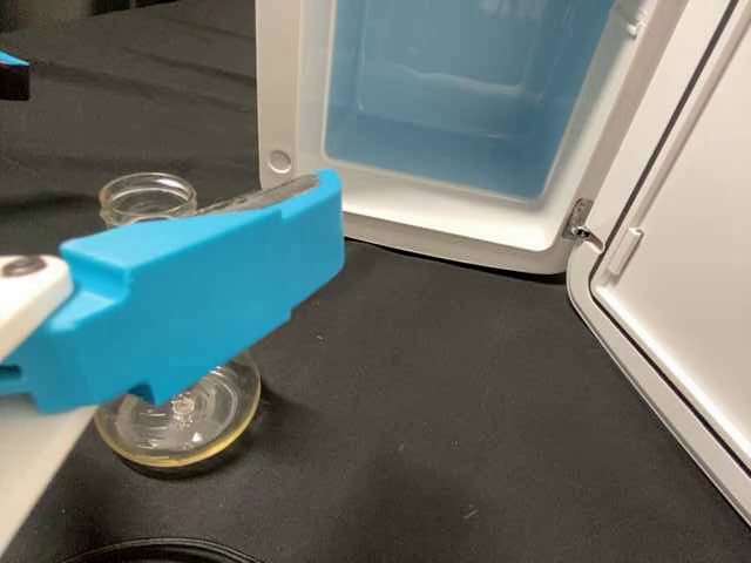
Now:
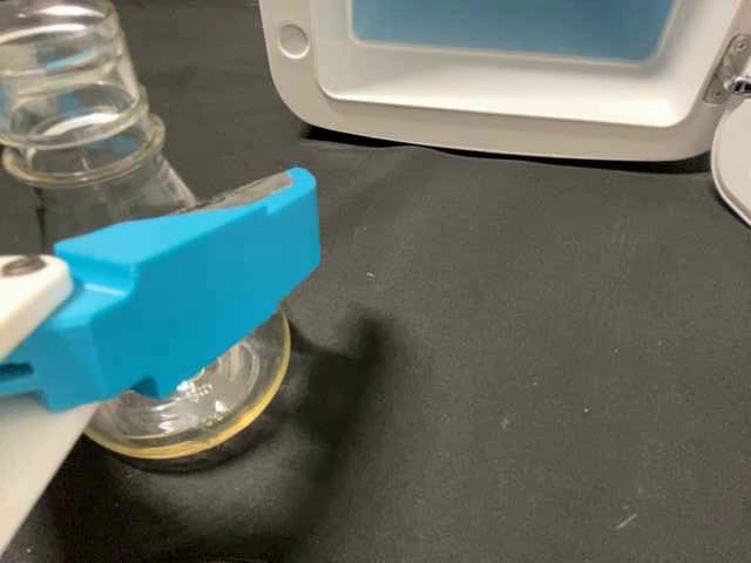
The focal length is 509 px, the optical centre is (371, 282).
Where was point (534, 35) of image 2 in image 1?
[458, 169]
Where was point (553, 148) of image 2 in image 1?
[461, 255]
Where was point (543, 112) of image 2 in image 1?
[455, 230]
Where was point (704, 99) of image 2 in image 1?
[562, 235]
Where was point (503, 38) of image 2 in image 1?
[436, 168]
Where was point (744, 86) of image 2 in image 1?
[583, 232]
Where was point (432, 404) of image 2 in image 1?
[353, 431]
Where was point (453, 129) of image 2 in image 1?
[391, 234]
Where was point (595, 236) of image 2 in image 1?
[482, 323]
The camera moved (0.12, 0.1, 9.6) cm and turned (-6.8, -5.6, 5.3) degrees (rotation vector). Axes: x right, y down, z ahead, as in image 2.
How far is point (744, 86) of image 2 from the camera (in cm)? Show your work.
Match in image 1: (583, 232)
Lens distortion: small
Without the rotation = (583, 232) rotated by (6.8, 5.6, -5.3) degrees = (641, 143)
Shift in x = 641 - 744 = -103 px
Pixels from centre = 641 - 371 = 270 px
Depth = (focal length * move right - pixels from centre * move ahead) / shift = (509 * 0.12 - 270 * 9.6) / (-103) = (61.08 - 2592) / (-103) = -2530.92 / (-103) = 24.6 cm
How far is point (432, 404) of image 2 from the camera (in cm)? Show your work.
Match in image 1: (353, 431)
Lens distortion: small
Without the rotation = (353, 431) rotated by (6.8, 5.6, -5.3) degrees = (413, 366)
Shift in y = 366 - 404 = -38 px
Pixels from centre = 366 - 282 = 84 px
Depth = (focal length * move down - pixels from centre * move ahead) / shift = (509 * 0.1 - 84 * 9.6) / (-38) = (50.9 - 806.4) / (-38) = -755.5 / (-38) = 19.9 cm
